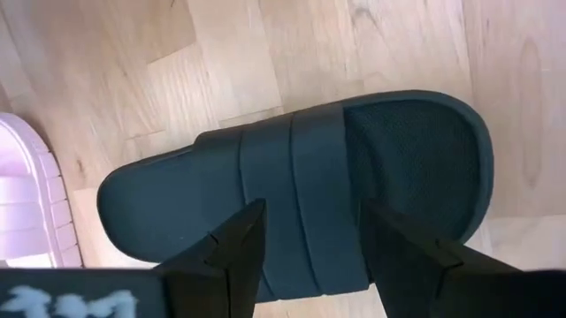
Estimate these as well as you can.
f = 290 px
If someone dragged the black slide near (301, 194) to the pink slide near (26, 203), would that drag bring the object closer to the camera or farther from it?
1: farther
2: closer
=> 1
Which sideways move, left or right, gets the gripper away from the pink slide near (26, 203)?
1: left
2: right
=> 2
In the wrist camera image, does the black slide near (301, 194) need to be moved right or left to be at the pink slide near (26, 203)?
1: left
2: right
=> 1
